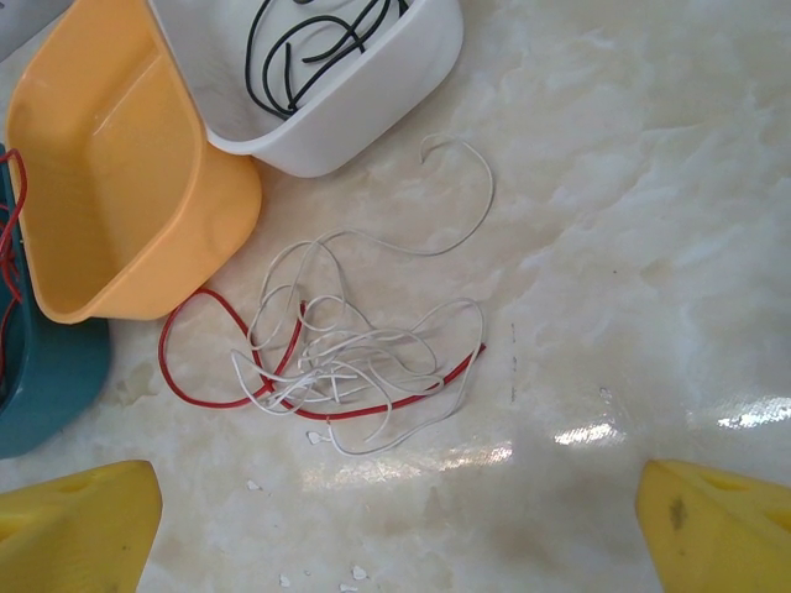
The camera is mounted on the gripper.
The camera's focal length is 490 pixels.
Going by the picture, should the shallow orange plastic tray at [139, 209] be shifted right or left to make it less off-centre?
Right.

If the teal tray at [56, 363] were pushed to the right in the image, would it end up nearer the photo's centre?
Yes.

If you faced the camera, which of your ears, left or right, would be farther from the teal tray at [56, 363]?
Left.

